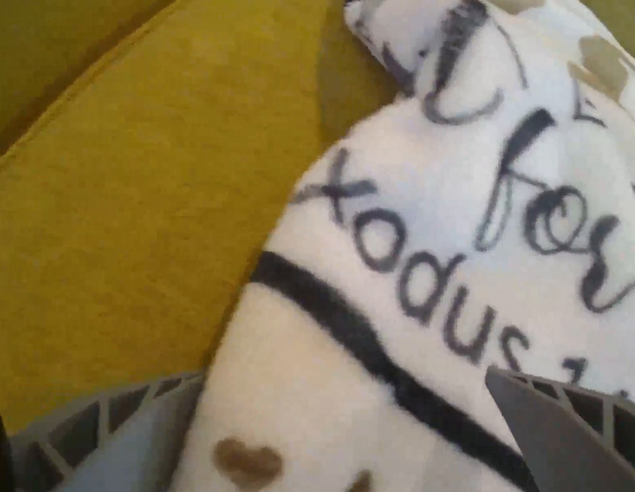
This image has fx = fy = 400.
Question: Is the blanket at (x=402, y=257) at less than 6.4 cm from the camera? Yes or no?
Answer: No.

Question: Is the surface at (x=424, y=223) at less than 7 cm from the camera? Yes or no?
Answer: No.

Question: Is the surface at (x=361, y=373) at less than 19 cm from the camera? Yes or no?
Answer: Yes.

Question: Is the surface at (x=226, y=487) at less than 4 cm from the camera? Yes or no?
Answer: No.

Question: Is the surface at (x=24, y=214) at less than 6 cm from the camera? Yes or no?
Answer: No.

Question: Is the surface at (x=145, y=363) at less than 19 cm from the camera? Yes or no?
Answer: Yes.

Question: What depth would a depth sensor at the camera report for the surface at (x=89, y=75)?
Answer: 17.2 cm.

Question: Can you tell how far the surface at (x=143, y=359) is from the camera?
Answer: 11.6 cm.

